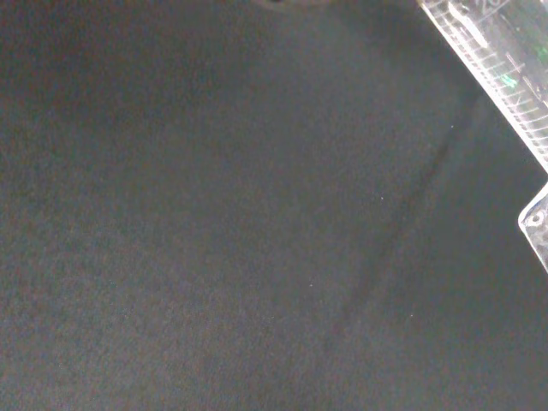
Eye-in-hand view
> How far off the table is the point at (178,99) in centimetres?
Its height is 0.0 cm.
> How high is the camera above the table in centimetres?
It's 26.2 cm up.
